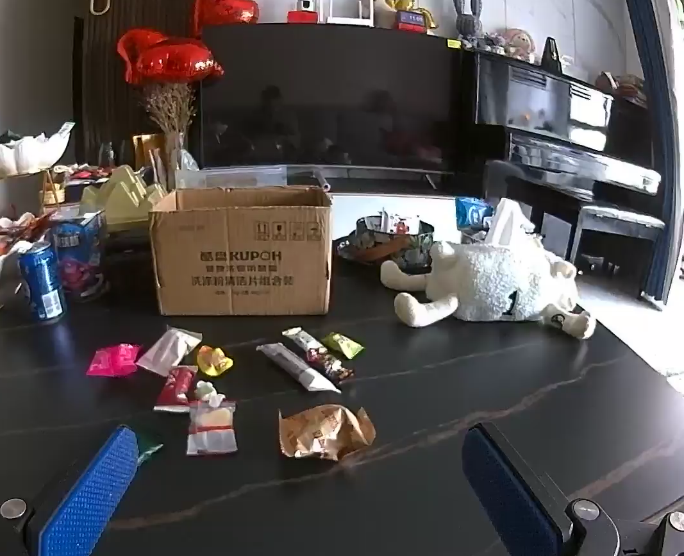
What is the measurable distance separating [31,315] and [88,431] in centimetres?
32.0

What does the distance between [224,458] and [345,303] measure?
329 millimetres

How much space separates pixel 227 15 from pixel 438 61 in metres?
1.027

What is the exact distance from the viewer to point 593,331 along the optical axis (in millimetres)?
547

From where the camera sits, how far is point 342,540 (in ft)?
0.761

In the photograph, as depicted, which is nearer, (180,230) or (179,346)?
(179,346)

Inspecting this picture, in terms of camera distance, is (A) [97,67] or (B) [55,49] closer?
(A) [97,67]

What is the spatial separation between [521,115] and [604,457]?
1.862 m

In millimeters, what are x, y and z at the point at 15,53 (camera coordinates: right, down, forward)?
(-2480, -1874, 1929)

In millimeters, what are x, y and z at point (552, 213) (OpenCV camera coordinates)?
(1074, -336, 1788)

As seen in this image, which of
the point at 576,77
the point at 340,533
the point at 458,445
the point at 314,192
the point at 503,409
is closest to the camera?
the point at 340,533

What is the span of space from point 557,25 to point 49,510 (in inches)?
108.62

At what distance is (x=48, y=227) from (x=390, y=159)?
1639 mm

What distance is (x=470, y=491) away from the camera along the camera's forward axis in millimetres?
277

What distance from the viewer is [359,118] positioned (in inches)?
70.53

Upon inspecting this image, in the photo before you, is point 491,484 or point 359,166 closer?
point 491,484

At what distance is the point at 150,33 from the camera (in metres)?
1.419

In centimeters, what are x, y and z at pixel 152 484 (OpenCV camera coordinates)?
(-14.8, 16.3, 25.6)

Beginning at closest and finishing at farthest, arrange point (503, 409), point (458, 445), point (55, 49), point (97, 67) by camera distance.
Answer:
1. point (458, 445)
2. point (503, 409)
3. point (97, 67)
4. point (55, 49)

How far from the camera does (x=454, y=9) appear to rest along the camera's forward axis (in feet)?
5.635

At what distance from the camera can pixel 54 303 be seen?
46.4 centimetres

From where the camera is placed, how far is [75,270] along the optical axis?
51.2cm

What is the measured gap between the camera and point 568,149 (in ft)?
5.022
